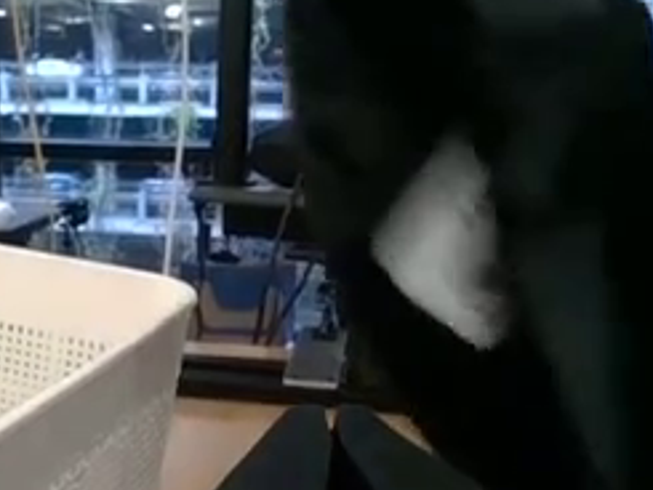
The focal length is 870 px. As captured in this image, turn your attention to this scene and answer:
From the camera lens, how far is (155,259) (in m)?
3.362

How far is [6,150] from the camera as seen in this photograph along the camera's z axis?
10.724 feet

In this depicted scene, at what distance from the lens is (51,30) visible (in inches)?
126.35

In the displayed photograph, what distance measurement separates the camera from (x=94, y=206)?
3322mm

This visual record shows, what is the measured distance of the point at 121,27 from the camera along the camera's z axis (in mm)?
3225

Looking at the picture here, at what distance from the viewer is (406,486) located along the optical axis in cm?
8.0

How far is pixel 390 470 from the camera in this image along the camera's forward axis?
83mm

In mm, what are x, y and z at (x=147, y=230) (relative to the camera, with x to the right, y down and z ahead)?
(-706, -56, 3344)

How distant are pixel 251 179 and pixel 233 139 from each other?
0.063 m

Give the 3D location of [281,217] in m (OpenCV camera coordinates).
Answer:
(-0.065, -0.037, 1.190)

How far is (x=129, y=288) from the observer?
10.80 inches

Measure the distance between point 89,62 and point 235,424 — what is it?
2775mm

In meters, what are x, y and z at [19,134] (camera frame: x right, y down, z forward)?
(-1.191, -0.430, 3.263)

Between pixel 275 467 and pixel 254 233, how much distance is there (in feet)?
3.789

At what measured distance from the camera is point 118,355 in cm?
20.5
